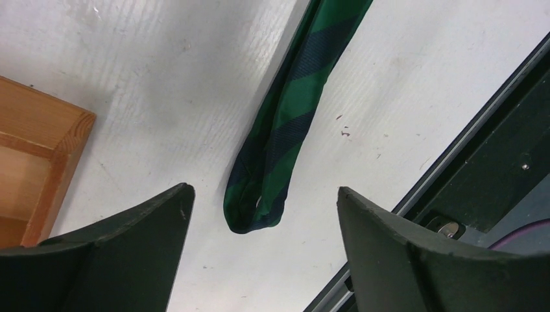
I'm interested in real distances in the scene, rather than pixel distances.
The estimated distance from pixel <390, 110> to pixel <406, 87> is 21 millimeters.
Pixel <274, 236> lies at roughly 256 millimeters from the camera.
In camera coordinates, pixel <390, 110> has a depth of 220 millimeters.
In the real scene, pixel <283, 67> and pixel <280, 267> are separated by 197 millimeters, point to point.
The depth at pixel <283, 67> is 177 millimeters.
From the lens, pixel <150, 252> is about 101 millimeters away.
